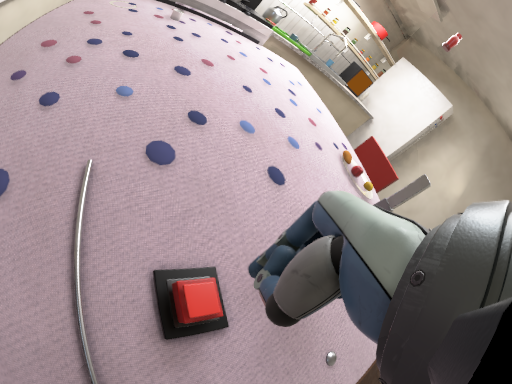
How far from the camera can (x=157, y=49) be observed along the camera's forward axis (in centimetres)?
55.0

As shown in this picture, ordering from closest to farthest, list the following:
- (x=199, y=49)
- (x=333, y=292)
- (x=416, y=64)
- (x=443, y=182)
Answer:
(x=333, y=292) → (x=199, y=49) → (x=443, y=182) → (x=416, y=64)

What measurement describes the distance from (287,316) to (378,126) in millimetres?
3524

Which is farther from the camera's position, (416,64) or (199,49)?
(416,64)

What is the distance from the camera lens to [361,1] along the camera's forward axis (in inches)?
76.68

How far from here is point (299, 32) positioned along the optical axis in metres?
2.41

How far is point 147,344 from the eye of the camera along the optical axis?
0.20 meters

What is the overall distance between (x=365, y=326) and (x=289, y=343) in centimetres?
36.0

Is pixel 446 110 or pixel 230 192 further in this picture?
pixel 446 110

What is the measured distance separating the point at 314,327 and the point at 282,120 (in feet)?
2.31

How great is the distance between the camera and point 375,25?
1.92 m

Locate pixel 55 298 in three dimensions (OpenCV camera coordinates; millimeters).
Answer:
(-251, 134, 148)

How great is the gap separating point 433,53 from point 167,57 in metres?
4.26

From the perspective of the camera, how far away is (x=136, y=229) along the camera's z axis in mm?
272

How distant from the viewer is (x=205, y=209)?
0.37 meters

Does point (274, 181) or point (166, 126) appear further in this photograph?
point (274, 181)

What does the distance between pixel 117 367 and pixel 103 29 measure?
0.93 meters

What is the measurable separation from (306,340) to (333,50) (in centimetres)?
378.9

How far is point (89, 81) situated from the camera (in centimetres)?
32.7

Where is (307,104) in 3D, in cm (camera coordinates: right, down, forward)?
(31.0, -52.6, 115.0)

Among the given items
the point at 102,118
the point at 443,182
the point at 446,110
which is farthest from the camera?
the point at 443,182

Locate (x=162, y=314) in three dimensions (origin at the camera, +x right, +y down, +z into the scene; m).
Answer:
(-0.124, 0.162, 0.224)

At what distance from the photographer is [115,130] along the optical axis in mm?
325
